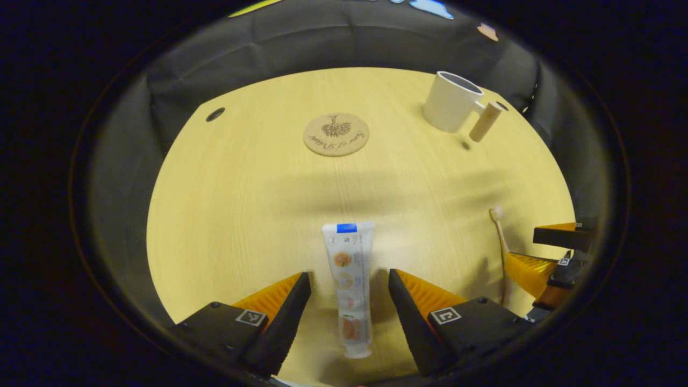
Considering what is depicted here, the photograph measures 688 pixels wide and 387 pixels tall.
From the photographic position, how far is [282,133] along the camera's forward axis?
0.816 feet

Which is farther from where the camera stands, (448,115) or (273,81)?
(273,81)

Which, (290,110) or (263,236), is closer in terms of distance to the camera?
(263,236)

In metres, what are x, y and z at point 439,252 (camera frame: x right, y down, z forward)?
(0.109, 0.073, 0.167)

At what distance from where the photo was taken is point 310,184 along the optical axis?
8.11 inches

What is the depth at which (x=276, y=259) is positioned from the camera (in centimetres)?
16.8

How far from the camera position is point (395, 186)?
20.1 centimetres

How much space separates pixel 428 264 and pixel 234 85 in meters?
0.886

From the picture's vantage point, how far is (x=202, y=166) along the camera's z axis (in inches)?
9.14

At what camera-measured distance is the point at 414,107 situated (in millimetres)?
270

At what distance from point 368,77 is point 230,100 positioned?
38.4 centimetres

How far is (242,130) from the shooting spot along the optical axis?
261 mm

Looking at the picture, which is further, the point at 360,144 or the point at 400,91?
the point at 400,91

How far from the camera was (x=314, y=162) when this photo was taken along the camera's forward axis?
221 millimetres

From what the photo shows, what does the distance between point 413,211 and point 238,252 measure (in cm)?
21.8

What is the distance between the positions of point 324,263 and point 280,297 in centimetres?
7.3

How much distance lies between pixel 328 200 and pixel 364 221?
49 millimetres

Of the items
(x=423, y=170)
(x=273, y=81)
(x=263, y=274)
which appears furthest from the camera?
(x=273, y=81)

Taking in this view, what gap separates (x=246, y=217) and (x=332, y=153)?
5.75 inches

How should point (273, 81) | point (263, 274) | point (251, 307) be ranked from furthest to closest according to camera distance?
point (273, 81), point (263, 274), point (251, 307)

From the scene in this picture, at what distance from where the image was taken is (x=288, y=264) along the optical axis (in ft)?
0.542

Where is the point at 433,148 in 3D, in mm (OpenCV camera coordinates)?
(134, -82, 227)

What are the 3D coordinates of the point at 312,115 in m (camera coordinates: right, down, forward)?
(-0.057, -0.159, 0.264)
